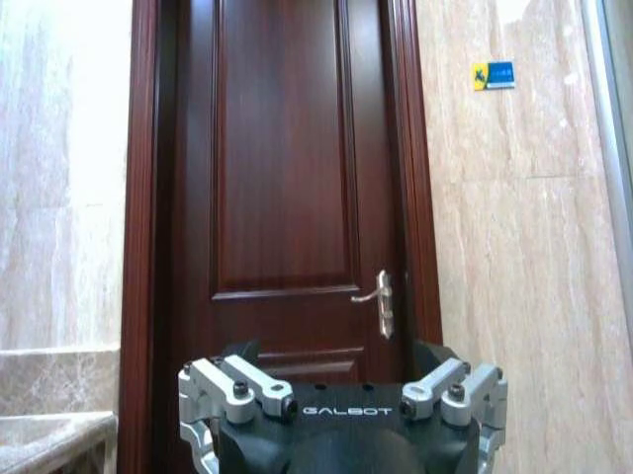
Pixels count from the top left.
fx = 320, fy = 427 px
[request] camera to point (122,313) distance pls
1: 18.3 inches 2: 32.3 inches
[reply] 2
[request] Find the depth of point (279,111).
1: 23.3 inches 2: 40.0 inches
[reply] 2
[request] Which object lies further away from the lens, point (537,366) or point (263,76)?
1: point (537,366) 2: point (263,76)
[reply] 2
